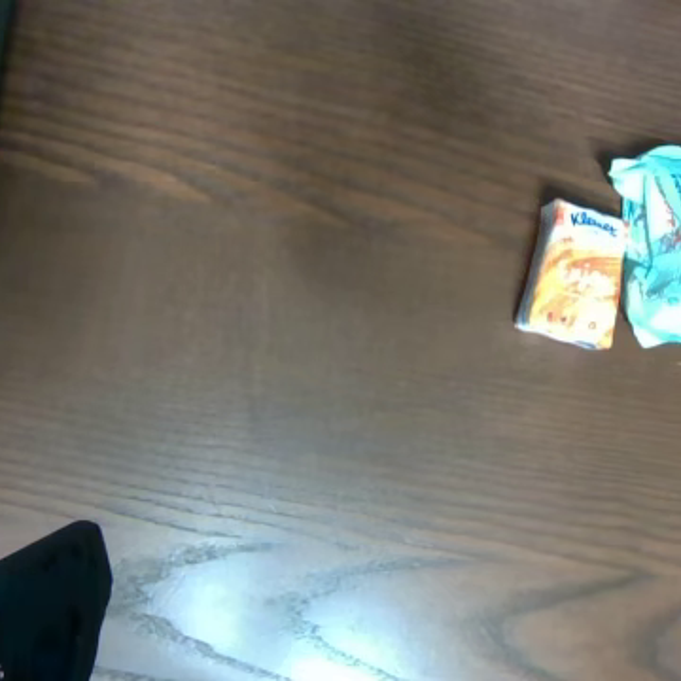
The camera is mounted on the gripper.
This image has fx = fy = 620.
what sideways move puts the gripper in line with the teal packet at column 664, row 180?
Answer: 14.5 cm to the right
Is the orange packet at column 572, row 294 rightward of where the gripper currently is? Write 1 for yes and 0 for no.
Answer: 1
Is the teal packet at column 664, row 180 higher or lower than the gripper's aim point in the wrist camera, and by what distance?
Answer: 0.3 cm up
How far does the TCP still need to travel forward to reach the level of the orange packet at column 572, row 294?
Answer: approximately 24.0 cm
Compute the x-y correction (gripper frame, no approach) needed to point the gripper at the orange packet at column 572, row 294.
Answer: 9.2 cm to the right; 5.1 cm down
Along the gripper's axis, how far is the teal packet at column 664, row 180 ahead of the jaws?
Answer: approximately 27.2 cm
